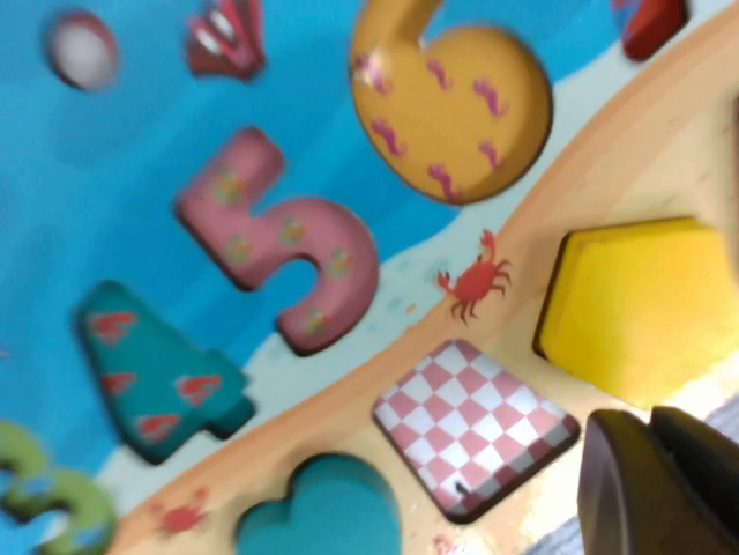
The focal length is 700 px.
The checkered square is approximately 1.1 inches in width.
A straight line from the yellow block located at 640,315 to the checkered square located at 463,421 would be 1.6 inches long.
